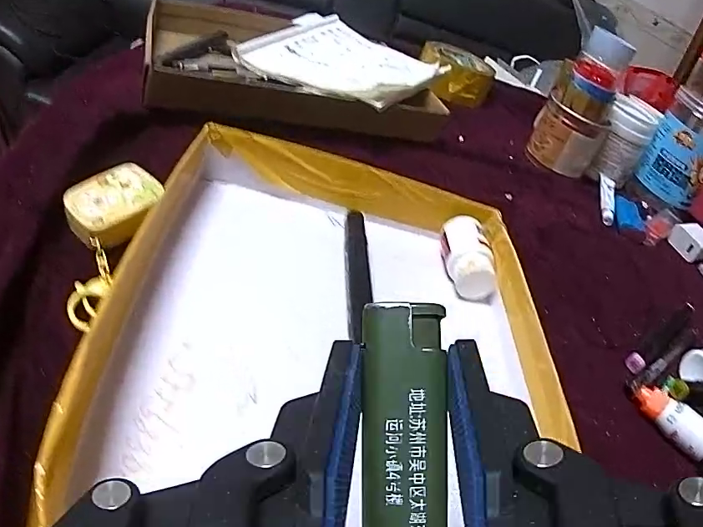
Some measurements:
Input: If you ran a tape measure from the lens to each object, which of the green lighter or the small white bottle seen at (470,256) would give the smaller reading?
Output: The green lighter
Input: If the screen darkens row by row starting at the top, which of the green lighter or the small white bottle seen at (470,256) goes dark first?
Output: The small white bottle
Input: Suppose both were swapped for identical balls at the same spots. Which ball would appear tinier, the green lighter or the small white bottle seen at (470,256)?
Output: The small white bottle
